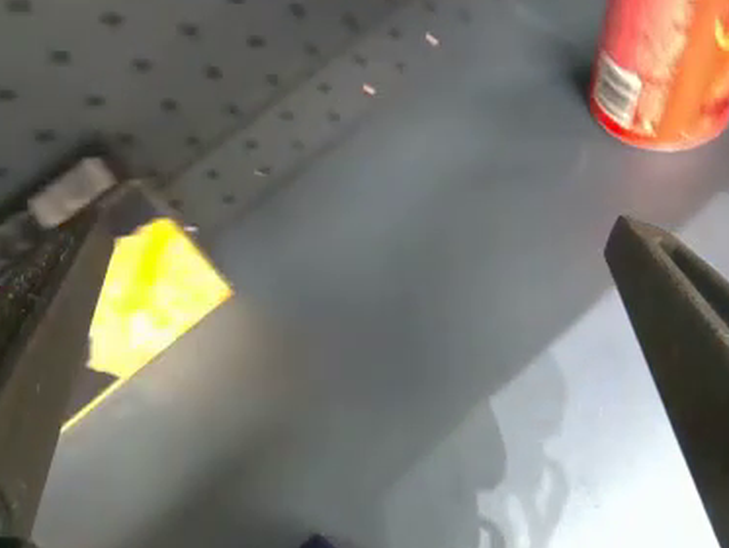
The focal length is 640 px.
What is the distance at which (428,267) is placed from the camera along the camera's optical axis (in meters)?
0.32

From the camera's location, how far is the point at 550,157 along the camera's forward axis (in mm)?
337

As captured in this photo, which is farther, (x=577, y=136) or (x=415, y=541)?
(x=577, y=136)

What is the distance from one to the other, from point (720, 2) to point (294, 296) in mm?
217

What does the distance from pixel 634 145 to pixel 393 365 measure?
0.542 feet

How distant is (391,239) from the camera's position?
12.87 inches

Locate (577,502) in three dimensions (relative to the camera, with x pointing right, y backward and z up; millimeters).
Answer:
(82, -254, -89)

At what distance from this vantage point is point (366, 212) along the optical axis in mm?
339

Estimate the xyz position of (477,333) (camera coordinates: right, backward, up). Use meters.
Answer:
(0.051, -0.295, -0.028)

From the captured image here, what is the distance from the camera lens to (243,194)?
0.34 m

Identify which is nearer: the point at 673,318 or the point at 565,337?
the point at 673,318

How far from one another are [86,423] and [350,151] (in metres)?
0.20

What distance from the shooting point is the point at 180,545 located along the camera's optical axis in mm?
267

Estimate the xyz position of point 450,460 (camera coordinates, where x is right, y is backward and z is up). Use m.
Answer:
(0.035, -0.268, -0.078)

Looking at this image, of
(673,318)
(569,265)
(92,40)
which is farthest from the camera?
(569,265)

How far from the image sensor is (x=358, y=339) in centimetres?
30.3

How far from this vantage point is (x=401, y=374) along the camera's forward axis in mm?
291

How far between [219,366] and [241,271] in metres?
0.05

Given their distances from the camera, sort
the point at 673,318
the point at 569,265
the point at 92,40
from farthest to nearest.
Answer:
the point at 569,265, the point at 92,40, the point at 673,318

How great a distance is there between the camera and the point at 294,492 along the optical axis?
0.27 meters

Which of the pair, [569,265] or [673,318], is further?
[569,265]

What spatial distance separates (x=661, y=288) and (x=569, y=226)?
0.713ft

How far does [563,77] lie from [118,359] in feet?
0.92
